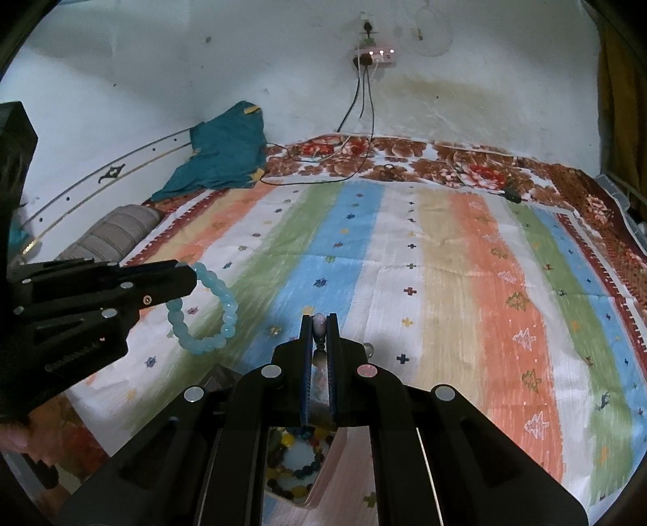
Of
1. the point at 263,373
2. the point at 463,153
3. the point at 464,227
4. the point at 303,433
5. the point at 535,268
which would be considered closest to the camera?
the point at 263,373

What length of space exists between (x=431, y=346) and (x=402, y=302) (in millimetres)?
83

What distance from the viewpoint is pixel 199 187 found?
841 mm

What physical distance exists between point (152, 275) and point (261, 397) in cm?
9.0

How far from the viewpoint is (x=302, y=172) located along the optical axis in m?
0.85

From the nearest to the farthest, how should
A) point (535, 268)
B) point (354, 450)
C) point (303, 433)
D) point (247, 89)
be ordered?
1. point (354, 450)
2. point (303, 433)
3. point (535, 268)
4. point (247, 89)

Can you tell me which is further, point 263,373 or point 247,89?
point 247,89

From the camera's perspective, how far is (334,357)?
8.7 cm

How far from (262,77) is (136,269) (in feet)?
3.90

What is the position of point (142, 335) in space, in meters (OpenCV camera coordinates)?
(-0.296, 0.116, 0.317)

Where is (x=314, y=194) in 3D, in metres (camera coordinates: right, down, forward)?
(-0.025, -0.197, 0.687)

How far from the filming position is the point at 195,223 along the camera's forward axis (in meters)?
0.63

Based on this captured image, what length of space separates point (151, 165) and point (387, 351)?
1.19 meters

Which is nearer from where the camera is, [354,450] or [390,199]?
[354,450]

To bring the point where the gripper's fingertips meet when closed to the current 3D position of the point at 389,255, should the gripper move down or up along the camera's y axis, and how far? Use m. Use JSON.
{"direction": "up", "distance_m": 0.052}

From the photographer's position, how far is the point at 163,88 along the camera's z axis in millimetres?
830

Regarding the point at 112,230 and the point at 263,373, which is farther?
the point at 112,230

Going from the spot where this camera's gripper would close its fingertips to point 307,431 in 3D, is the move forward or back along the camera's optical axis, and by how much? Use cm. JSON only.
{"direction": "forward", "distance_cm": 8.3}

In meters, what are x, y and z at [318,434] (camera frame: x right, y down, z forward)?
(-0.004, 0.171, 0.209)

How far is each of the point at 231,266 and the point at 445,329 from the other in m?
0.38

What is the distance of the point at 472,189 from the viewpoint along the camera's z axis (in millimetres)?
655

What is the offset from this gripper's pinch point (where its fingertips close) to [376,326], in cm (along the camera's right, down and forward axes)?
(7.0, 4.6, 19.0)

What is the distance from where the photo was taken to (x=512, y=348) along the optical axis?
0.830 feet

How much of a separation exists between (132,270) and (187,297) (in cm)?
31.7

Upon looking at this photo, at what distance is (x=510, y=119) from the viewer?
2.194ft

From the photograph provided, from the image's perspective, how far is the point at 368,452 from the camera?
185 mm

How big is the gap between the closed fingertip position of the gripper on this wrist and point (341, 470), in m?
0.16
